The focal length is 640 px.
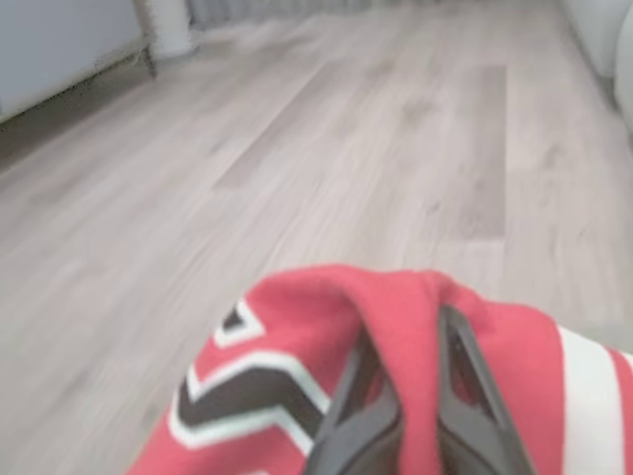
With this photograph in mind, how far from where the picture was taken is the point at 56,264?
4.691 feet

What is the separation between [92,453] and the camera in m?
0.888

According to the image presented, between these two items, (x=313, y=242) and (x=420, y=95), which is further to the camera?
(x=420, y=95)

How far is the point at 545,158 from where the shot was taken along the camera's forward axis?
1.431 meters

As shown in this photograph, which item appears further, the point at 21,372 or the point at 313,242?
the point at 313,242

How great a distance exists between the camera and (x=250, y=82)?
8.214 feet

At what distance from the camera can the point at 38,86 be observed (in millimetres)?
2173

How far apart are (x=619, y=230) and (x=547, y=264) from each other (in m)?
0.168

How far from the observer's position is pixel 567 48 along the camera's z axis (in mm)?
2205

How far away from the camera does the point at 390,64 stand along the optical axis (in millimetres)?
2415

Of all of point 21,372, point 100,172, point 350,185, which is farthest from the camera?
point 100,172

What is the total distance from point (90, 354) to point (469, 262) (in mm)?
658

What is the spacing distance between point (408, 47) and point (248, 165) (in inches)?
46.44

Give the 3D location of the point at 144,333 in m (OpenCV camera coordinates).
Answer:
(-0.285, 0.165, 1.122)

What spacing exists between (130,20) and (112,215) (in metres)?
1.359

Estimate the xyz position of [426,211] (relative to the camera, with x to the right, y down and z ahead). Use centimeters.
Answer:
(23.1, -5.3, 131.0)

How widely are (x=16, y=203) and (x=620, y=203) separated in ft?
4.953

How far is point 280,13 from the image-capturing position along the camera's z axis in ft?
12.159

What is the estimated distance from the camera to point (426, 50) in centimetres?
250.8

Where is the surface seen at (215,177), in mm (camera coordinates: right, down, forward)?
(-252, -151, 1703)

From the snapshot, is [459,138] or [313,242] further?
[459,138]

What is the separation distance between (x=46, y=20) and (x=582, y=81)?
5.617 ft

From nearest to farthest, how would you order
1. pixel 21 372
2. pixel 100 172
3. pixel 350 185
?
pixel 21 372 → pixel 350 185 → pixel 100 172
